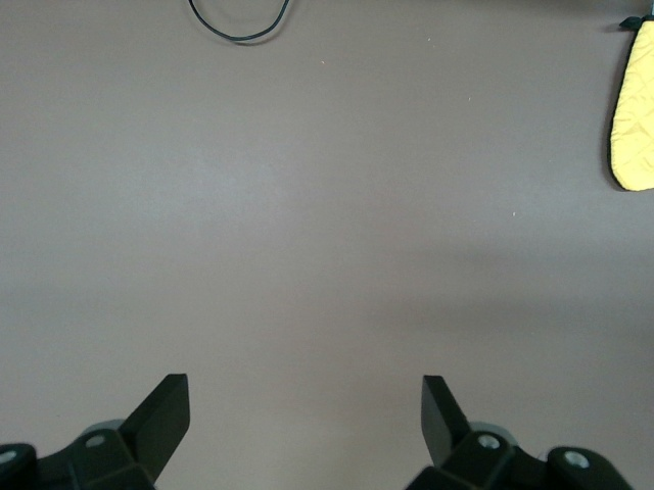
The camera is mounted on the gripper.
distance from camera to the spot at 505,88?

approximately 56.8 centimeters

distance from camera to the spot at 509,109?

approximately 57.0 centimeters

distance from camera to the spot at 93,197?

approximately 60.3 centimeters

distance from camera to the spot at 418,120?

approximately 57.6 centimeters

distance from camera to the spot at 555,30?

approximately 55.9 centimeters

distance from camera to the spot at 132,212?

approximately 60.2 centimeters

